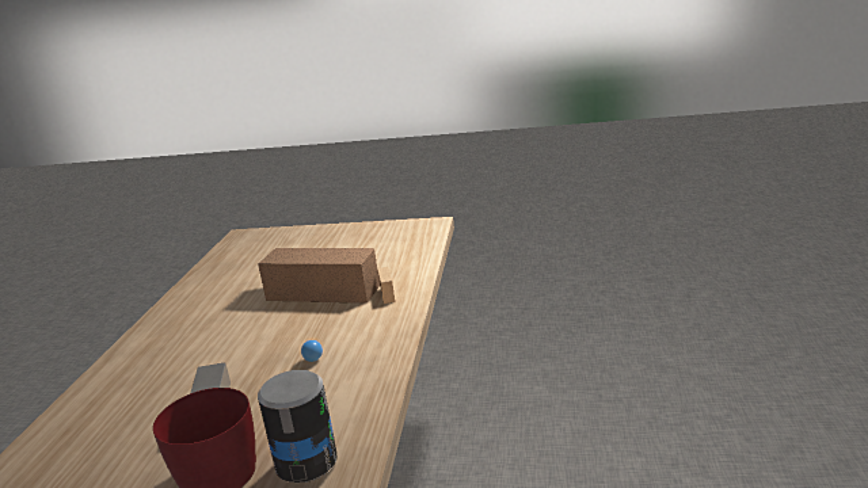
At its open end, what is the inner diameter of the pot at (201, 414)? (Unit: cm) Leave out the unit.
10.5
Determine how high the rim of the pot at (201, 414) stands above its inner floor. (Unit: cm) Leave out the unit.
8.0
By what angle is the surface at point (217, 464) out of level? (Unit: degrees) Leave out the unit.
85
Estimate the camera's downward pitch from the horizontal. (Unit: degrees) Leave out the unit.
22
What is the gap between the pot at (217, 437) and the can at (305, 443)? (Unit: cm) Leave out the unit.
1.5
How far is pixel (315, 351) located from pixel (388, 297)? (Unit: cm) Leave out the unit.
20.2
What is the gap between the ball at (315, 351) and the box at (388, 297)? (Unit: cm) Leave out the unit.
17.3
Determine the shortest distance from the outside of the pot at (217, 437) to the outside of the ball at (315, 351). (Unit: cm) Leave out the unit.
18.8
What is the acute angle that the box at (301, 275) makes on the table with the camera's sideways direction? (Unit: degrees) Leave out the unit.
15
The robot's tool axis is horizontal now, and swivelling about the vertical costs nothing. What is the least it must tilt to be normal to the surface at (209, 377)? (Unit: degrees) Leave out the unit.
90
